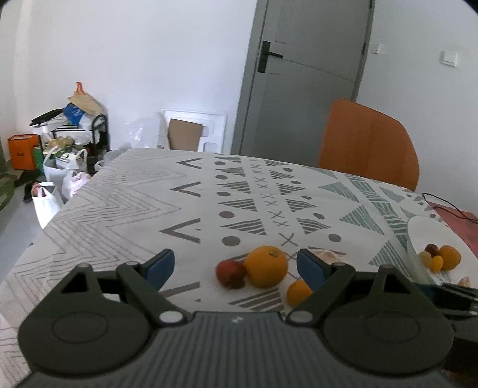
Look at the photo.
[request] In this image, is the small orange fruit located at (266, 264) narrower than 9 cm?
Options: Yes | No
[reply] Yes
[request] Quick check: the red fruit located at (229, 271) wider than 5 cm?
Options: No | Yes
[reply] No
